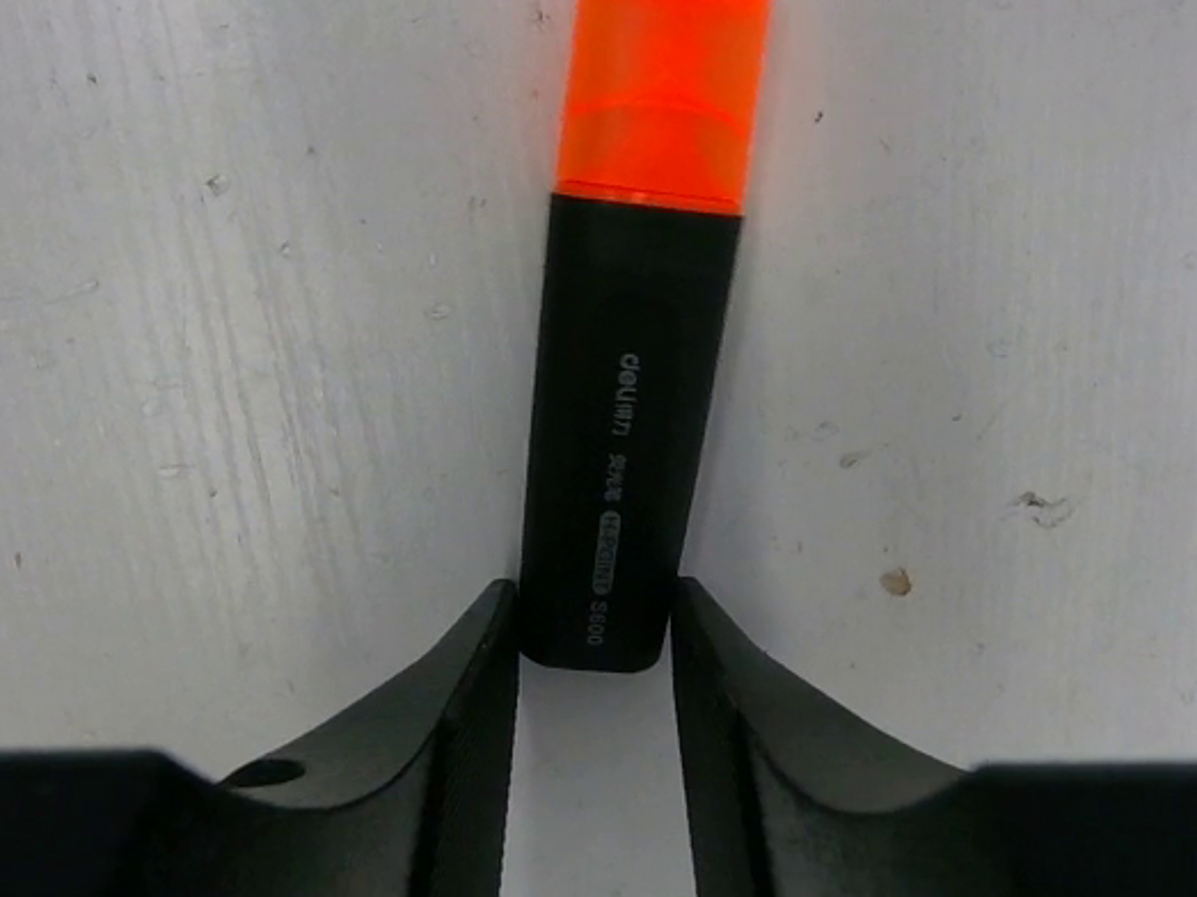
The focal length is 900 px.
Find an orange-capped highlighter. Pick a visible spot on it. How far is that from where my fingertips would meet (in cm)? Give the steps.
Where the fingertips would meet: pixel (595, 573), depth ≈ 14.9 cm
Orange-capped highlighter: pixel (669, 14), depth ≈ 11.5 cm
Forward = object depth - fingertip depth = 11.5 - 14.9 = -3.4 cm
Right of the fingertips ≈ 1.0 cm
Down from the fingertips ≈ -7.6 cm
Total distance = √(forward² + right² + down²) = √((-3.4)² + 1.0² + (-7.6)²) = 8.4 cm
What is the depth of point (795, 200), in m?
0.14
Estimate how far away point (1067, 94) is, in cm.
13.3
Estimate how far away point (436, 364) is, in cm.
14.0
